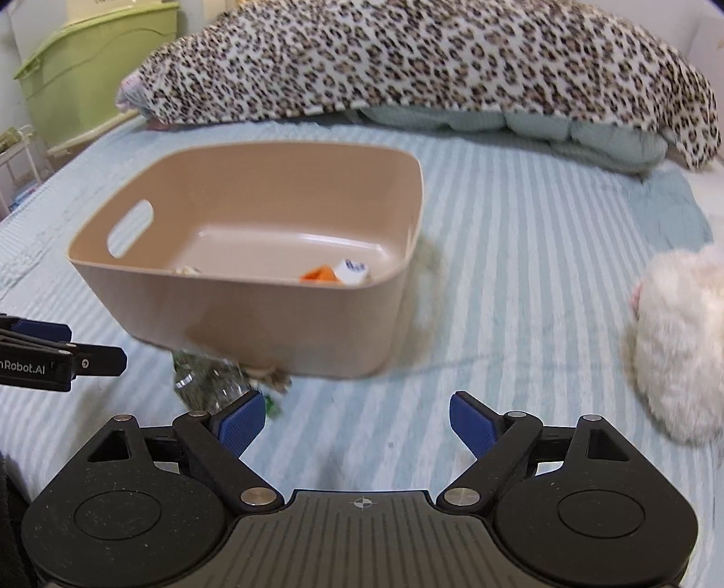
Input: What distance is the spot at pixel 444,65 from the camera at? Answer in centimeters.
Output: Approximately 52.0 centimeters
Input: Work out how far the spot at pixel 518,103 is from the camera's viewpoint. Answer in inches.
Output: Approximately 20.7 inches
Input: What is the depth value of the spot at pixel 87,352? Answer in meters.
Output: Approximately 0.155 meters
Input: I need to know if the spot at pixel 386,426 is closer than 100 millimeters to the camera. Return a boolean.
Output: False
